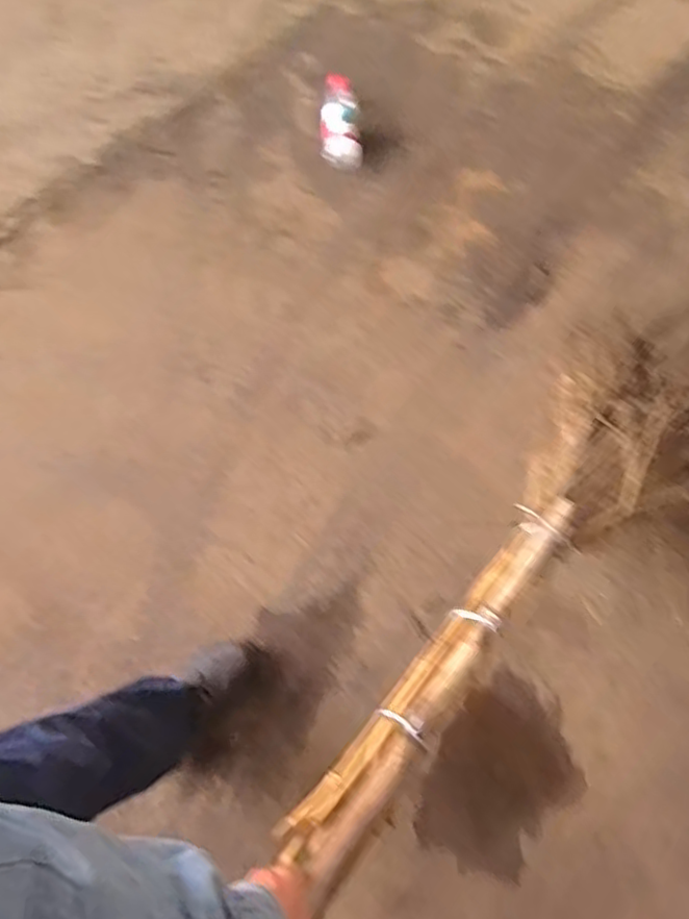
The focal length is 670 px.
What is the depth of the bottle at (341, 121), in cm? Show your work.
Endpoints: (336, 73), (342, 168)
True size ≈ 21.4 cm
Size in the image = √((342 - 336)² + (168 - 73)²) = 95 px
Depth = focal length × true size / size in the image = 670 × 21.4 / 95 = 150.9 cm
